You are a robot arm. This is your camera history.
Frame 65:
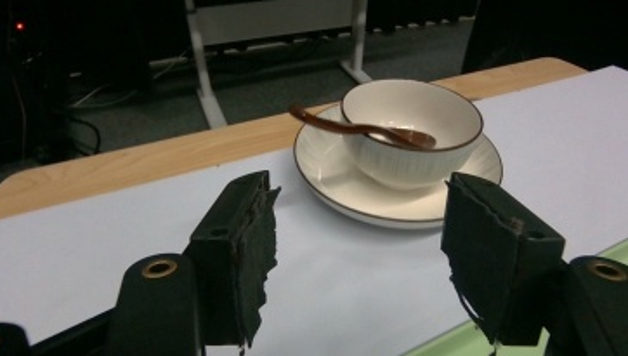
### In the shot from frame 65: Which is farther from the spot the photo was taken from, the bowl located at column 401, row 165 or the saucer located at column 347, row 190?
saucer

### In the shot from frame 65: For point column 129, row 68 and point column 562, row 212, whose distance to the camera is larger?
point column 129, row 68

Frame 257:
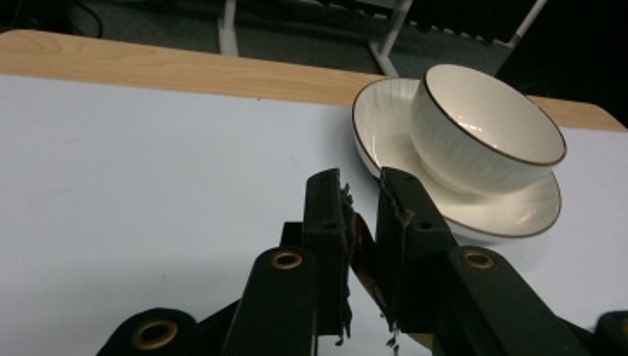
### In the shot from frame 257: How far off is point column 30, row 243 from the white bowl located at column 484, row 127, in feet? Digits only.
1.1

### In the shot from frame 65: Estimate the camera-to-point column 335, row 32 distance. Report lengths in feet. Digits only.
7.3

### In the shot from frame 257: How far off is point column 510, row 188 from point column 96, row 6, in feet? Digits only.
5.8

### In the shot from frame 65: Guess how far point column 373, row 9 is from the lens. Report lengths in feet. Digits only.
7.5

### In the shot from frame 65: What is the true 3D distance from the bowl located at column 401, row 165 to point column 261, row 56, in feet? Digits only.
6.6

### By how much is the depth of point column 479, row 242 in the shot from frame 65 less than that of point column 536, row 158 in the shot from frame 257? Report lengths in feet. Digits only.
0.6

